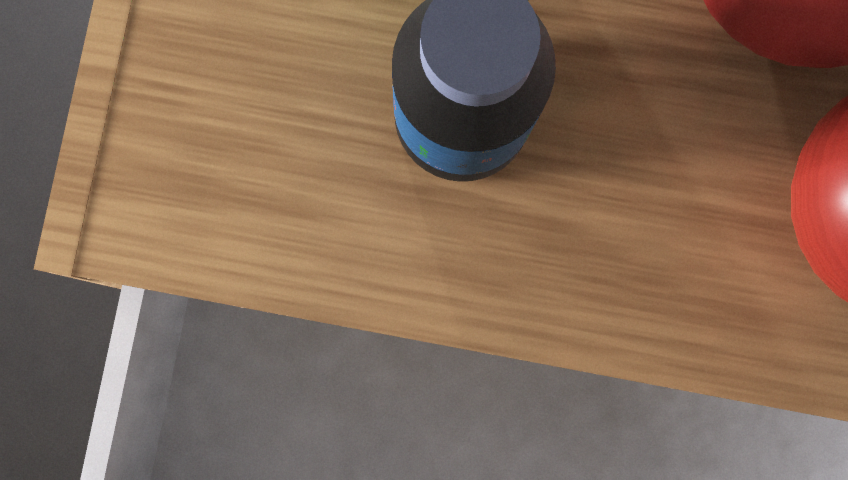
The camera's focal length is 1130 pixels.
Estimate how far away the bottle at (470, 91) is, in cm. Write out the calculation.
True size ~ 4.3 cm
Endpoints: (393, 91), (551, 91)
Size in pixels = 551 - 393 = 158 px
Depth = focal length * true size / size in pixels = 1130 * 4.3 / 158 = 30.8 cm
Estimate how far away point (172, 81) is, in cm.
37.4
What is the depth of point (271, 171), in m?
0.37
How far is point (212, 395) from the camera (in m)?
0.48
